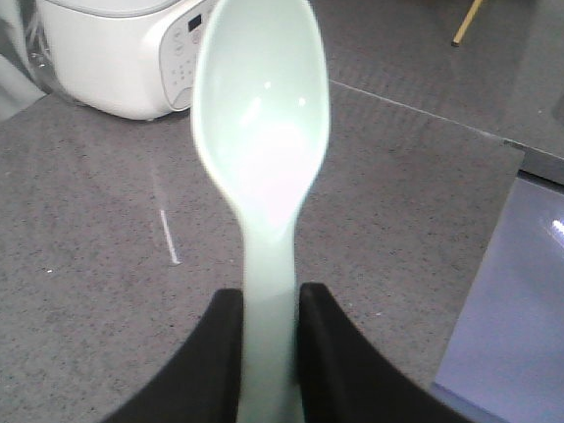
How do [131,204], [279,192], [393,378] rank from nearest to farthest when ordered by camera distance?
[393,378]
[279,192]
[131,204]

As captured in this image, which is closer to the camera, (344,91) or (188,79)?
(188,79)

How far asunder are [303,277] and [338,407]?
17.30 inches

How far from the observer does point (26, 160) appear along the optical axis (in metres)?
0.613

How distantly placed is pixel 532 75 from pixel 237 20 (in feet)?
2.568

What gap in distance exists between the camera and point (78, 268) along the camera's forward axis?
50.7 cm

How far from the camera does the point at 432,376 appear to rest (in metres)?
0.451

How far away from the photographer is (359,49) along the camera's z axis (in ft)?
2.731

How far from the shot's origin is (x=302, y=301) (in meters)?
0.109

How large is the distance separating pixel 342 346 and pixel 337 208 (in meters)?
0.498

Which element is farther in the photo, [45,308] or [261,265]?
[45,308]

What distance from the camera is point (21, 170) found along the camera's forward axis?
600 mm

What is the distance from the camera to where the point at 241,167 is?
0.462 feet

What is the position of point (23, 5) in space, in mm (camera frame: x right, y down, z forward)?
(-354, -282, 647)

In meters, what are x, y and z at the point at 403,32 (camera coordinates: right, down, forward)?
(0.219, -0.322, 0.873)

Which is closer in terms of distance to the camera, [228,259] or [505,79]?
[228,259]

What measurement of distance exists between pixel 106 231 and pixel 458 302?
38.6 cm

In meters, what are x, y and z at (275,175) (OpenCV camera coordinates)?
(-0.002, -0.011, 0.141)

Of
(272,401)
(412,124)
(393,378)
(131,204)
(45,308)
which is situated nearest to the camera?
(393,378)

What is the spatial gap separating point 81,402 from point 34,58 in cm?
49.8

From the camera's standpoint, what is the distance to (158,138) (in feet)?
2.139

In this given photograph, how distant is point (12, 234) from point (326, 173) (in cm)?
37.4

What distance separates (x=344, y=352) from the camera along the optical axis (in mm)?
88
